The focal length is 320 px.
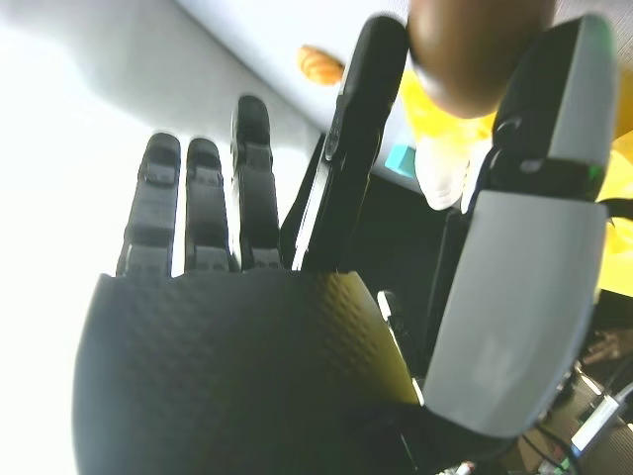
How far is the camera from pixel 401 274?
0.661 m

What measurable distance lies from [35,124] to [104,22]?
0.325ft

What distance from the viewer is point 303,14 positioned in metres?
0.211

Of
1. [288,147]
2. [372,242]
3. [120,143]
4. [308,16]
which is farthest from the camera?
[372,242]

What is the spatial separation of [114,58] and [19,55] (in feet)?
0.217

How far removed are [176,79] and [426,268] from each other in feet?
1.822

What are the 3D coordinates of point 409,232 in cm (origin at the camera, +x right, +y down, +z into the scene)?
(19.3, -3.1, 67.2)

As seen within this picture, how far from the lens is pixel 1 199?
9.43 inches

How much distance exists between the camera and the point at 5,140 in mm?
227

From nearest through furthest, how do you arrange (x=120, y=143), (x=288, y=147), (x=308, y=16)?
1. (x=308, y=16)
2. (x=120, y=143)
3. (x=288, y=147)

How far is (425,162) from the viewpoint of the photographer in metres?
0.229

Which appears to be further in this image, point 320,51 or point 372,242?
point 372,242

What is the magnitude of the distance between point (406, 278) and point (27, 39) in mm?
635

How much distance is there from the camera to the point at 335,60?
25.0 centimetres

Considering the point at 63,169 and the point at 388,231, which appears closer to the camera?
the point at 63,169

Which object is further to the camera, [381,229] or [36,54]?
[381,229]

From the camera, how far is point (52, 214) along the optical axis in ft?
0.897

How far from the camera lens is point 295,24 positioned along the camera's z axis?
227mm

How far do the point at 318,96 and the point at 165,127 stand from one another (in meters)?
0.171

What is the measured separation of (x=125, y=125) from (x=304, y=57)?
17.9 centimetres

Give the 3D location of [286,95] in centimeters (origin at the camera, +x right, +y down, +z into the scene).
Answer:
(-4.3, -19.6, 40.4)

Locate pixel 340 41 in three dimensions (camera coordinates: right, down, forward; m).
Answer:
(0.015, -0.150, 0.224)

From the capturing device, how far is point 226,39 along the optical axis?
11.96 inches
